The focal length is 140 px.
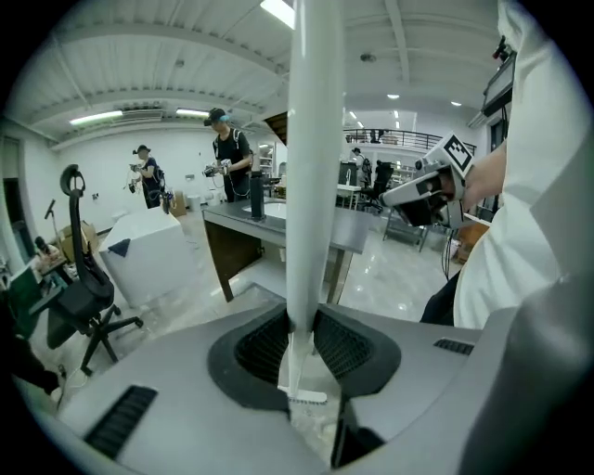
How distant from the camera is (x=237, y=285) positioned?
1.17 metres

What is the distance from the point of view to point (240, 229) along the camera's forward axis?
55.0 centimetres

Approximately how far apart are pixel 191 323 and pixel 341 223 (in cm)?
116.5

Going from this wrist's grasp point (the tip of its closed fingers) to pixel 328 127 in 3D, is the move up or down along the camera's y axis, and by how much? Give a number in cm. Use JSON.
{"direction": "up", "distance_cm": 10.3}

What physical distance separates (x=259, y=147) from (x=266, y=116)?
1732mm

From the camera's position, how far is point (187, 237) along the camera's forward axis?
6.521ft

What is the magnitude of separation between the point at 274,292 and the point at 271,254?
0.37 meters

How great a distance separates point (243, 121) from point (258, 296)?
492.7 cm

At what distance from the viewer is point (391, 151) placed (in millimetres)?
4897

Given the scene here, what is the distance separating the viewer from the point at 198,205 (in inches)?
136.37

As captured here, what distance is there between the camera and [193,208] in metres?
3.37

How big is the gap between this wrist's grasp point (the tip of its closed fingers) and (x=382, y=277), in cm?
155.7

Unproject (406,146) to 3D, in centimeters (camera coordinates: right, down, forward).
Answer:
(455.2, -386.5, 446.4)

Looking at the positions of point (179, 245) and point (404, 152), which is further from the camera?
point (404, 152)

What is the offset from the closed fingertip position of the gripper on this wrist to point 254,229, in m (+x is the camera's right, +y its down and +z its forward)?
(-0.170, -0.080, 0.393)

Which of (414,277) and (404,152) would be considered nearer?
(414,277)

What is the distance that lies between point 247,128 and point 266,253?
4.86m

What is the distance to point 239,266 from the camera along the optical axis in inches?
40.68

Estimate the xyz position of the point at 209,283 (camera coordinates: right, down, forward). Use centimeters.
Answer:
(-83.5, 43.6, 114.7)

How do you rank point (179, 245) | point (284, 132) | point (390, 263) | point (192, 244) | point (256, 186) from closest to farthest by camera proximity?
point (256, 186)
point (179, 245)
point (390, 263)
point (192, 244)
point (284, 132)

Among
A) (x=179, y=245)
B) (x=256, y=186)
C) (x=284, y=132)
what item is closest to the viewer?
(x=256, y=186)

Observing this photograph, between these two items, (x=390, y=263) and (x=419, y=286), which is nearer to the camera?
(x=419, y=286)

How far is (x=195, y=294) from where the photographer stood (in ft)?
3.29

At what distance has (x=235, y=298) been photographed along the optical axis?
3.402 ft

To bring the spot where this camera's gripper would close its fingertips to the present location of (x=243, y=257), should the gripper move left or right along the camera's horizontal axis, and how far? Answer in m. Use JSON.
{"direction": "left", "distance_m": 0.440}

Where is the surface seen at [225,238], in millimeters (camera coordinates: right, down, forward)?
(-482, 13, 870)

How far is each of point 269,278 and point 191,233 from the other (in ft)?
6.81
